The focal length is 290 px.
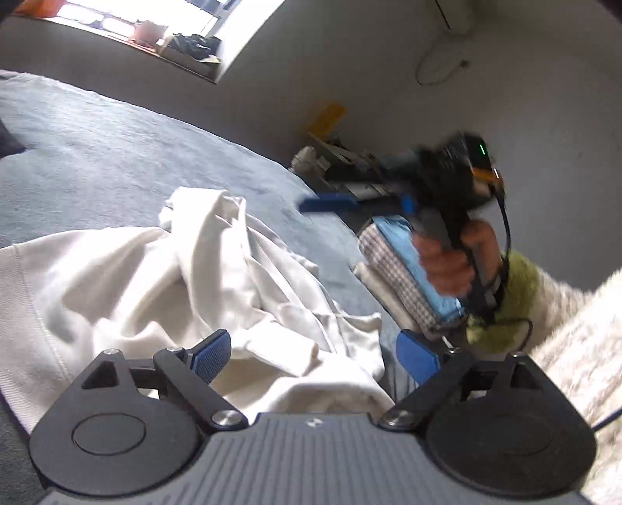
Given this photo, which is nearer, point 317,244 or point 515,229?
point 317,244

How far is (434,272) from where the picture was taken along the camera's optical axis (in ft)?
0.913

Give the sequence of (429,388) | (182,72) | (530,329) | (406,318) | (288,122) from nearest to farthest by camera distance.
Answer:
1. (429,388)
2. (530,329)
3. (406,318)
4. (182,72)
5. (288,122)

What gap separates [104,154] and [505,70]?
7.486 feet

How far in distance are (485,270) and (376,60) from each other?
1.937 metres

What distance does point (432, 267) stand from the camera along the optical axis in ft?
0.904

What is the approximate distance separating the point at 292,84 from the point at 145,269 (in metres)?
1.637

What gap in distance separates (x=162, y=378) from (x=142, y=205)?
1.159 feet

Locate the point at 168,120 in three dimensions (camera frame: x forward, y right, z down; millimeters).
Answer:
(717, -436, -423)

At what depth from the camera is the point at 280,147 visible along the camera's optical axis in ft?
5.817

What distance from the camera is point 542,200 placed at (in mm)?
1266

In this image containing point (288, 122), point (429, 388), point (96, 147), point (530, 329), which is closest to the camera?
point (429, 388)

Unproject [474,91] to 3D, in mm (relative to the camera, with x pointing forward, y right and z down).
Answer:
(1523, 1115, -1174)

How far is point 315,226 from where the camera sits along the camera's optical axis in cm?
77.6

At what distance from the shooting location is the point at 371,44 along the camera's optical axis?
1497 millimetres

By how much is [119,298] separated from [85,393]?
20.4 centimetres

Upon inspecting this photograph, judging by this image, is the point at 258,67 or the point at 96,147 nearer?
the point at 96,147

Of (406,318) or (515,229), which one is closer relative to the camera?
(406,318)

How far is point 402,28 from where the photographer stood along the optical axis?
1475 millimetres

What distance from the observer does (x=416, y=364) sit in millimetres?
110

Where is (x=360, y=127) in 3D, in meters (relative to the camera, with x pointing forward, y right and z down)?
(1.928, 0.341, -0.974)

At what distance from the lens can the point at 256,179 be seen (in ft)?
2.558

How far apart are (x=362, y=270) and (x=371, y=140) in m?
1.634
